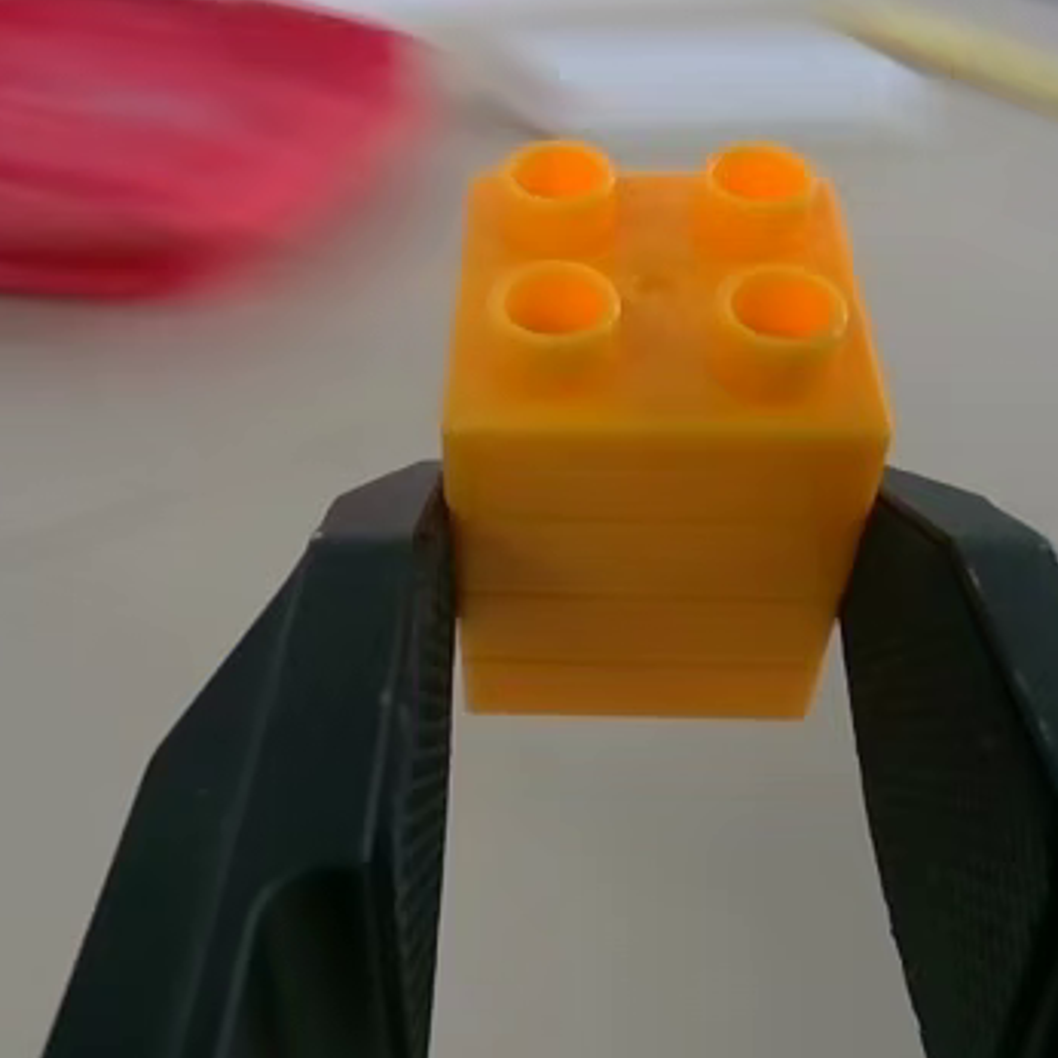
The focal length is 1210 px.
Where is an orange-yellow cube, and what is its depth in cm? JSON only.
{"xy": [665, 399], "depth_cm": 8.6}
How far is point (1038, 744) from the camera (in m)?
0.063
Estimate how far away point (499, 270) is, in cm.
9.6
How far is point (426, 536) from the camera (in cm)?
8.5
